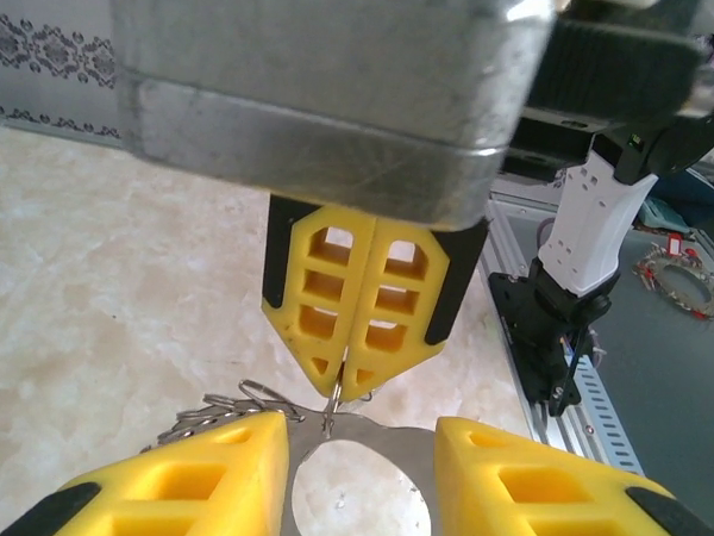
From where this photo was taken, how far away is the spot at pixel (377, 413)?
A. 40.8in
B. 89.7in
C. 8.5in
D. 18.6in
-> D
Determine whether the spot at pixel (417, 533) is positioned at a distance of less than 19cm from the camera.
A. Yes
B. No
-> B
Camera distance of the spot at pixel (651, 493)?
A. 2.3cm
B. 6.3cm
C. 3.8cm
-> B
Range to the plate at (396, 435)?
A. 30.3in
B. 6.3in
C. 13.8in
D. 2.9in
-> B
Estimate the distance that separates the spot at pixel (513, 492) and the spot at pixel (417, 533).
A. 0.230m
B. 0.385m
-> B
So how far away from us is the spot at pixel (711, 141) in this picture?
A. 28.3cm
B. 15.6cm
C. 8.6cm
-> A
